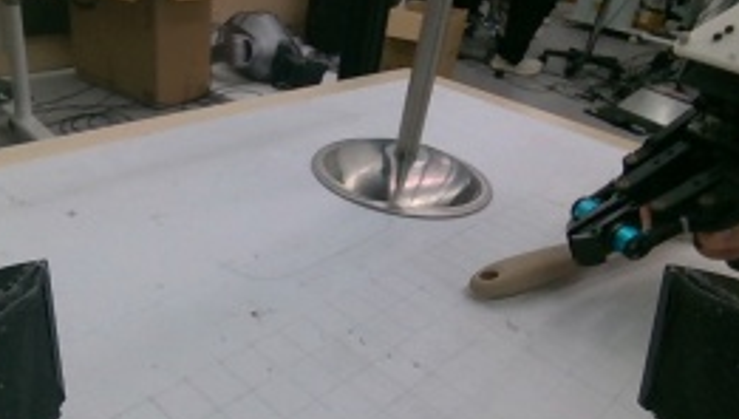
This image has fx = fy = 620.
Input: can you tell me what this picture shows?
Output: a robot workspace where a black gripper is at a tan handle on a white table, next to a shiny metal ladle-like object, with a cluttered room behind.
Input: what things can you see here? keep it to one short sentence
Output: a shiny metal bowl-shaped piece with a long shaft, a tan handle, a black robot gripper, a white tabletop and a cardboard box.
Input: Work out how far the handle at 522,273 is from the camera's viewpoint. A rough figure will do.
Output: ~39 centimeters
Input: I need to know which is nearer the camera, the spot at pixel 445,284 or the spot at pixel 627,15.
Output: the spot at pixel 445,284
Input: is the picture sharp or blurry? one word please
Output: blurry
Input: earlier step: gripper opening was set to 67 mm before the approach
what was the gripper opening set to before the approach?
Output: 67 mm
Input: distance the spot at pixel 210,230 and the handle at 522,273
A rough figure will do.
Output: ~20 centimeters
